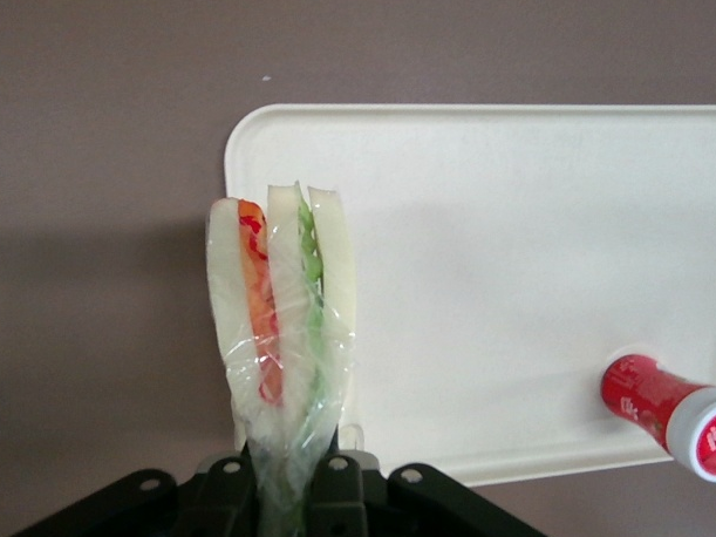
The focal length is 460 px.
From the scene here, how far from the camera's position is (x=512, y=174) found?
1.023 ft

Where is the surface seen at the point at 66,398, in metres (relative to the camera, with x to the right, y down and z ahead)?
(-0.192, 0.085, 0.297)

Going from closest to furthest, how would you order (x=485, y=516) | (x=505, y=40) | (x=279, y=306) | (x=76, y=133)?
(x=485, y=516) → (x=279, y=306) → (x=76, y=133) → (x=505, y=40)

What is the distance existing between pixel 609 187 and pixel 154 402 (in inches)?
13.87

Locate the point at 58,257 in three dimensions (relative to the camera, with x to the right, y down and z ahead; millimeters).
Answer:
(-186, -7, 281)

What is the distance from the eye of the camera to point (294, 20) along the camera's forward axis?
27.7 cm

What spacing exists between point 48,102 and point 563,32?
32.3 cm

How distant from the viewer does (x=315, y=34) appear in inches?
11.01

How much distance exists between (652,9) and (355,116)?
214 mm

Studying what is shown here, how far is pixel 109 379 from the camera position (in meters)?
0.299

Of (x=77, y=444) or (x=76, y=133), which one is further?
(x=77, y=444)

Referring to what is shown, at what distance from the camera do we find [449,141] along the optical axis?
30.2 cm

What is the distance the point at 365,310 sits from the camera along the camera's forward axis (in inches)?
12.36

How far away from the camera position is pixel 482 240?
31.7 cm

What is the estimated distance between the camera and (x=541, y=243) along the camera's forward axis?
324 millimetres

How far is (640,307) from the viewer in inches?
13.59

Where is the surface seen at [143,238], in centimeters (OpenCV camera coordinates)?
(-13.5, -1.9, 28.7)

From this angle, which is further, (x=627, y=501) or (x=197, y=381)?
(x=627, y=501)

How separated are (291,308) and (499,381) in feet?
0.816

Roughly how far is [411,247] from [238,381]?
20.0cm

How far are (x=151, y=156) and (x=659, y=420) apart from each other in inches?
14.76

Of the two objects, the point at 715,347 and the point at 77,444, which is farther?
the point at 715,347

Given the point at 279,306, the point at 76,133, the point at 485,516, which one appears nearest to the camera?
the point at 485,516
